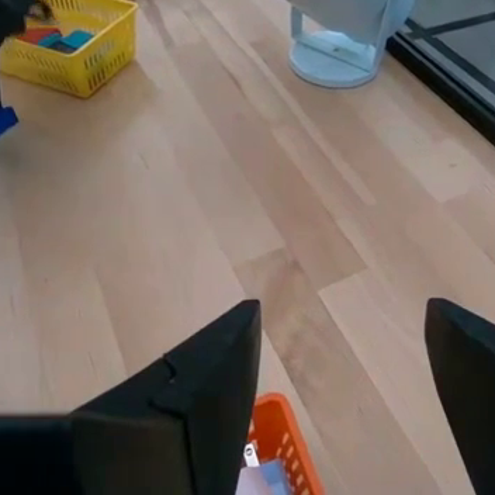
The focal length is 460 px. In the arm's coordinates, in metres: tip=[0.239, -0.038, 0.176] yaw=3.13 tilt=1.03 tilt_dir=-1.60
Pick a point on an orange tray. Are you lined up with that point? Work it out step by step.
Orange tray: pixel (274, 435)
Going straight down, the gripper lands at: (320, 460)
Error right in the image ≈ -0.022 m
Error up in the image ≈ 0.017 m
Image right, in the arm's axes = (cos(yaw), sin(yaw)) = (cos(3.13), sin(3.13)) = (-1.000, 0.012)
Image up, in the arm's axes = (-sin(yaw), cos(yaw)) = (-0.012, -1.000)
Move = error right × image right + error up × image up = -0.022 × (-1.000, 0.012) + 0.017 × (-0.012, -1.000) = (0.022, -0.017) m
Target = tip + move = (0.239, -0.038) + (0.022, -0.017) = (0.261, -0.055) m
Length of the move = √(0.022² + (-0.017)²) = 0.028 m
Lined up (within 0.02 m)? 0.028 ≥ 0.02, so no
